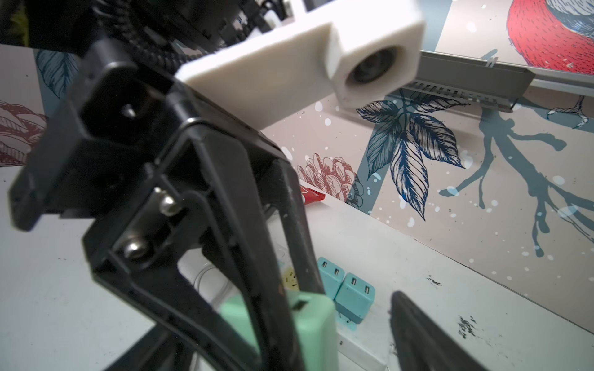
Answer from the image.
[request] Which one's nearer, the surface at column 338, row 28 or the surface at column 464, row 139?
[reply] surface at column 338, row 28
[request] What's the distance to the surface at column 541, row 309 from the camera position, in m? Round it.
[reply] 0.46
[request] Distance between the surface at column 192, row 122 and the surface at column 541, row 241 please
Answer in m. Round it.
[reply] 0.74
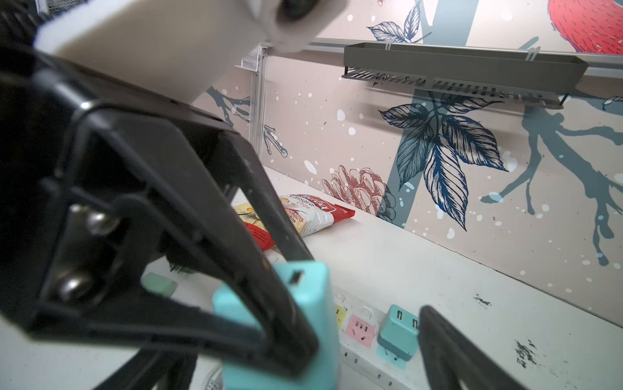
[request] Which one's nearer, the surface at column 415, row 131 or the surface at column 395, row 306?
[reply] surface at column 395, row 306
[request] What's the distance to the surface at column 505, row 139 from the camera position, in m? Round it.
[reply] 0.50
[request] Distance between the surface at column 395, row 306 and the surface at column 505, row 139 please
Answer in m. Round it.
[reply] 0.48
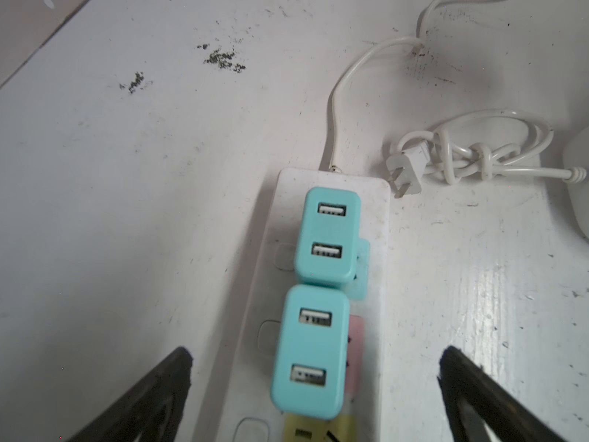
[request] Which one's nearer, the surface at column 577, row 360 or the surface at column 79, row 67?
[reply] surface at column 577, row 360
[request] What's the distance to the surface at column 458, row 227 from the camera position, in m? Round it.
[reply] 0.18
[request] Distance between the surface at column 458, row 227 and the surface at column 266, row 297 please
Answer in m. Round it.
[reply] 0.15
